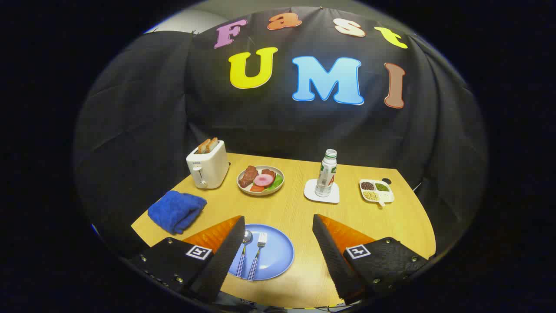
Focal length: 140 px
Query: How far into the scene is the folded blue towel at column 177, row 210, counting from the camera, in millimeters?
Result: ~336 mm
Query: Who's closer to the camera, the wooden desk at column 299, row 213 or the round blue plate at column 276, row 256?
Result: the round blue plate
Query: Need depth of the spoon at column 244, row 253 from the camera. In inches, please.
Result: ~11.2 in
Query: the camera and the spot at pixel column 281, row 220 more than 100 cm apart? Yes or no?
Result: no
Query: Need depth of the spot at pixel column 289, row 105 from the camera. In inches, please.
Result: ~29.6 in
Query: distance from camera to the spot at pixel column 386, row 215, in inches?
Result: ~14.9 in
